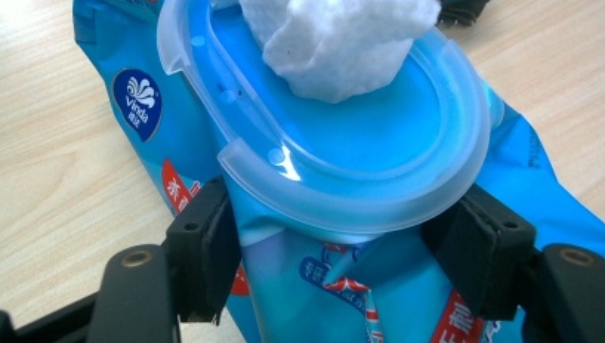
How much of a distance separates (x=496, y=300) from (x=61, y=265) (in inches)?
6.72

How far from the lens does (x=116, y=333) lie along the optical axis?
4.9cm

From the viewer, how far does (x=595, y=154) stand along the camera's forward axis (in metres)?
0.153

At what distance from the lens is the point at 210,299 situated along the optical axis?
69 mm

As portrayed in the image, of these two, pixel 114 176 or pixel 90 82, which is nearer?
pixel 114 176

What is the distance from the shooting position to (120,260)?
0.064 meters

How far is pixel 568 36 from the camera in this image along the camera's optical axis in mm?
185

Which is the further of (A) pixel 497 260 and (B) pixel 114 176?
(B) pixel 114 176

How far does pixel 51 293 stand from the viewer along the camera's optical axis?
140 mm

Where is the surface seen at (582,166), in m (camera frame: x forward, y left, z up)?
(0.151, -0.134, 0.003)

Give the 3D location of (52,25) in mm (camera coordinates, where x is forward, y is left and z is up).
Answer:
(210, 163, 95)

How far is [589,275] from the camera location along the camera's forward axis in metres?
0.057

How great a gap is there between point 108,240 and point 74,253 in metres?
0.016

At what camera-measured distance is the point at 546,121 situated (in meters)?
0.163

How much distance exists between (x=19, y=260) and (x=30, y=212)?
24 mm

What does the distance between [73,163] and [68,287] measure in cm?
6.3

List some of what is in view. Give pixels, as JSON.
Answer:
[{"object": "blue wipes pack", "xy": [317, 290]}]

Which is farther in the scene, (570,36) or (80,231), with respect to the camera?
(570,36)
